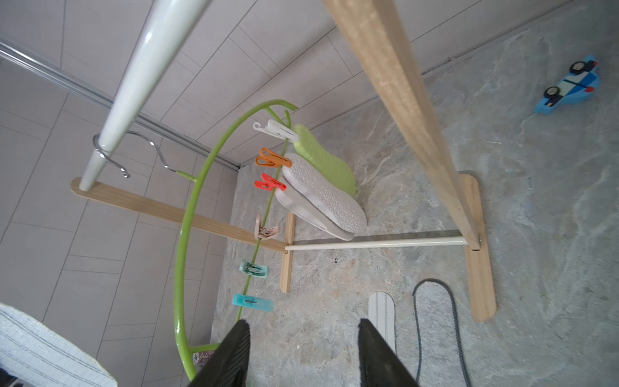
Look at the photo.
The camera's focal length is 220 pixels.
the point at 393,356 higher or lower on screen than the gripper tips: Lower.
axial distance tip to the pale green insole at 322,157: 36 cm.
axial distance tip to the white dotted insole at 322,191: 31 cm.
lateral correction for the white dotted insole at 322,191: Right.
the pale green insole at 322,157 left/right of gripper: Right.
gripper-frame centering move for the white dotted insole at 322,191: Right: 4 cm, then down: 7 cm.
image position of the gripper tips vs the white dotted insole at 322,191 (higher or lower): Lower.
